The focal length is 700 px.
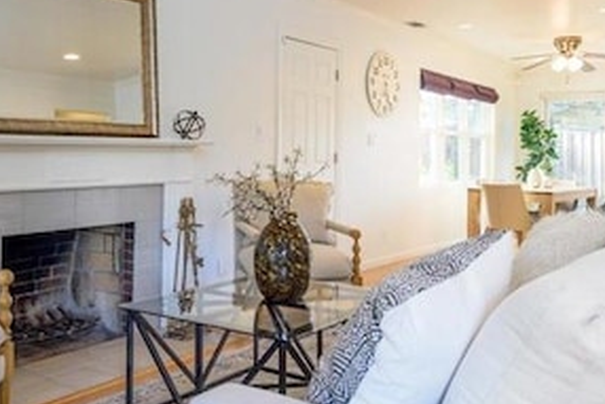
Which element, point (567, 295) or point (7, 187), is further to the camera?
point (7, 187)

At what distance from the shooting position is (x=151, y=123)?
388 cm

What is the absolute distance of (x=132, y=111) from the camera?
3805 millimetres

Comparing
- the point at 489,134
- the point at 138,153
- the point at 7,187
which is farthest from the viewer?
the point at 489,134

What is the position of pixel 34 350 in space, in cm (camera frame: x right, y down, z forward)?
(-136, 74, 363)

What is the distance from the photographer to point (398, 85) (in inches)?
253

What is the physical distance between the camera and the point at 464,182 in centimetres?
800

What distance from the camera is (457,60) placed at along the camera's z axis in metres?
7.52

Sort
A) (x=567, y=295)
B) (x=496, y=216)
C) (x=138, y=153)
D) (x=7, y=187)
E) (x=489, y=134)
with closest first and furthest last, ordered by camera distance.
(x=567, y=295)
(x=7, y=187)
(x=138, y=153)
(x=496, y=216)
(x=489, y=134)

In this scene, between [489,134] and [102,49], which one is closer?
[102,49]

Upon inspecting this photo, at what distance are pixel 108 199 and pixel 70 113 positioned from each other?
0.52 metres

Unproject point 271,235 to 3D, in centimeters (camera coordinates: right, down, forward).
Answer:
(-11, 12, 258)

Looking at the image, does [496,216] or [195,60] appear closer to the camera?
[195,60]

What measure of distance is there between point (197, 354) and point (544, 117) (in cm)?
755

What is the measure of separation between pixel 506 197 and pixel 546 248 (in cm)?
484

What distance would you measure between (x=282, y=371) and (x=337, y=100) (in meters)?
3.39

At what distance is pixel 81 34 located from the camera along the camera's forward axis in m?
3.54

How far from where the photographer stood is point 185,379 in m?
3.21

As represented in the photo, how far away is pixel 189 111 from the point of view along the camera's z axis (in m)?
4.20

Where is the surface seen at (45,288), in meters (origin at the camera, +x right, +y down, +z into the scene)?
(-1.37, 0.45, 3.78)

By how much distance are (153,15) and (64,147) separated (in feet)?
3.04

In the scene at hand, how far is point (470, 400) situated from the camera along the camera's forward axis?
1131 mm

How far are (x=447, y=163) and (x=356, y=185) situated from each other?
208cm
